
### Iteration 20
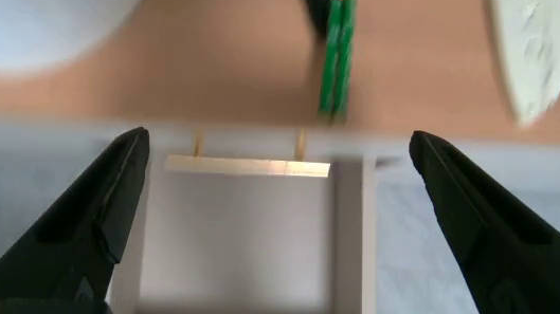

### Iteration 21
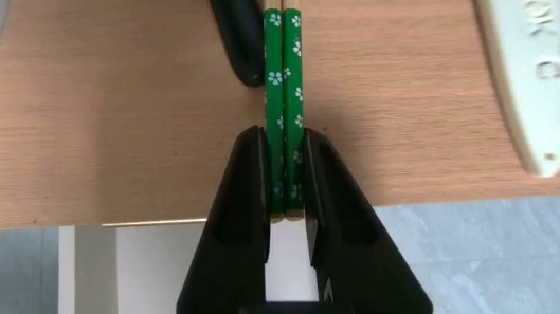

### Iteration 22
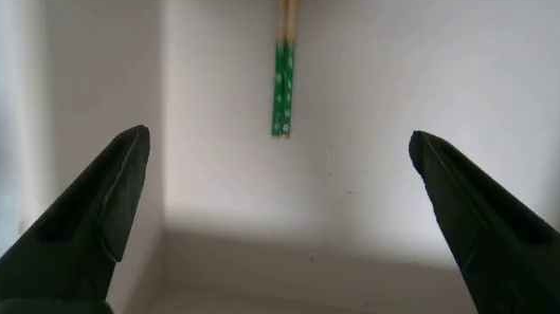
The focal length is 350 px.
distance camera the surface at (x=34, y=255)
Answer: 0.068 metres
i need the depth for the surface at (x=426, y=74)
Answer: 0.251 metres
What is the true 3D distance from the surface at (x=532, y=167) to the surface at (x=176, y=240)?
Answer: 0.306 metres
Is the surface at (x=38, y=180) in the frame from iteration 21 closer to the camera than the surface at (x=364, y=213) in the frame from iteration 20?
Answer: Yes
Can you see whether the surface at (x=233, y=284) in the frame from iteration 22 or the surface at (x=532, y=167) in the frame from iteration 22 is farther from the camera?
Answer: The surface at (x=233, y=284) in the frame from iteration 22
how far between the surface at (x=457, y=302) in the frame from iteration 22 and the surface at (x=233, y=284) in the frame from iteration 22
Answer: 0.203 metres
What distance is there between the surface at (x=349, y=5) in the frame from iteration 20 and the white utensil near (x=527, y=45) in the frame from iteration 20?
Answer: 0.114 metres
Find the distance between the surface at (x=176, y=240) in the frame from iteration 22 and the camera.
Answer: 0.327 metres
